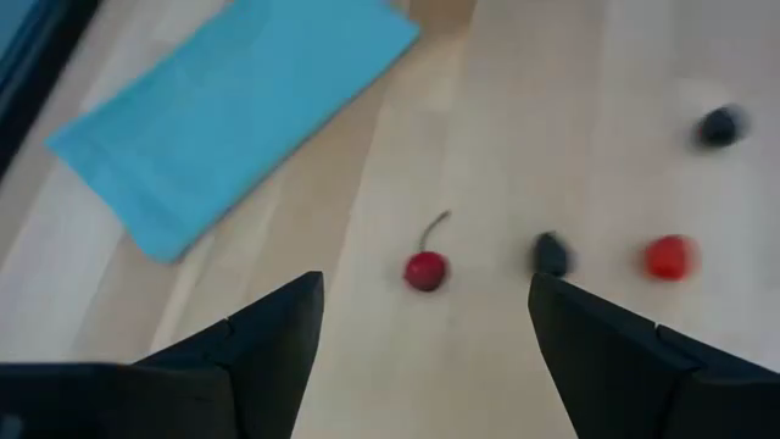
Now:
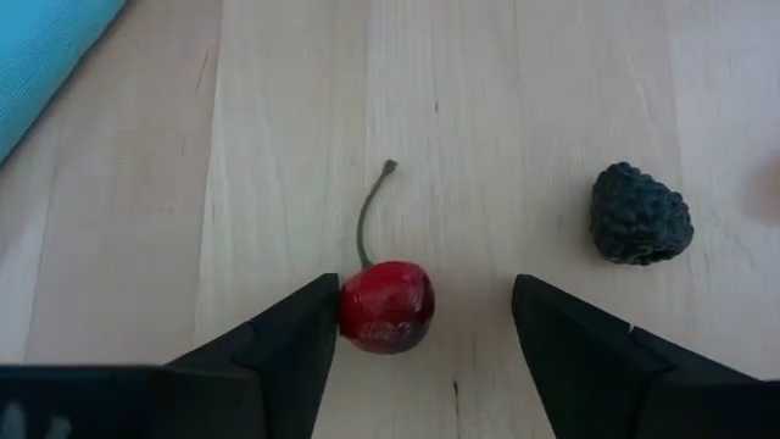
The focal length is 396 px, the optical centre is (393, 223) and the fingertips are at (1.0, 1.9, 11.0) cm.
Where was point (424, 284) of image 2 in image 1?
[447, 264]
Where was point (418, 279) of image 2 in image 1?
[444, 261]
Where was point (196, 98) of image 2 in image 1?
[356, 164]
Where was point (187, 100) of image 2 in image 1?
[351, 165]
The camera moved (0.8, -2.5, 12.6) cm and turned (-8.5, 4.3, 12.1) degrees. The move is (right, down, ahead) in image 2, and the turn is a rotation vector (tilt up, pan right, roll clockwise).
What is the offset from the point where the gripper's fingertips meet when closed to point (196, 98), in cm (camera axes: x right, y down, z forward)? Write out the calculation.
Match in image 1: (356, 164)
Lens distortion: small
Without the rotation = (356, 164) rotated by (8.5, -4.3, -12.1) degrees = (306, 114)
Parallax in x = 306 − 196 = 110 px
Pixels from centre = 306 − 393 = -87 px
Depth = (focal length × move right − pixels from centre × move ahead) / parallax = (396 × 0.8 − (-87) × 12.6) / 110 = (316.8 − (-1096.2)) / 110 = 1413 / 110 = 12.8 cm
Right of the camera = (x − centre x) × depth / focal length = (196 − 393) × 12.8 / 396 = -6.4 cm
Down from the camera = (y − centre y) × depth / focal length = (98 − 223) × 12.8 / 396 = -4.0 cm
Offset = (right, down, depth) − fingertips = (-6.4, -4.0, 12.8) − (1.0, 1.9, 11.0) = (-7.4, -5.9, 1.8) cm
Would the fingertips close on that exact spot? no
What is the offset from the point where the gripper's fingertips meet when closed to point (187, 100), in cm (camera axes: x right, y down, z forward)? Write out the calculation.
Match in image 1: (351, 165)
Lens distortion: small
Without the rotation = (351, 165) rotated by (8.5, -4.3, -12.1) degrees = (301, 116)
Parallax in x = 301 − 187 = 114 px
Pixels from centre = 301 − 393 = -92 px
Depth = (focal length × move right − pixels from centre × move ahead) / parallax = (396 × 0.8 − (-92) × 12.6) / 114 = (316.8 − (-1159.2)) / 114 = 1476 / 114 = 12.9 cm
Right of the camera = (x − centre x) × depth / focal length = (187 − 393) × 12.9 / 396 = -6.7 cm
Down from the camera = (y − centre y) × depth / focal length = (100 − 223) × 12.9 / 396 = -4.0 cm
Offset = (right, down, depth) − fingertips = (-6.7, -4.0, 12.9) − (1.0, 1.9, 11.0) = (-7.7, -5.9, 1.9) cm
Would the fingertips close on that exact spot? no
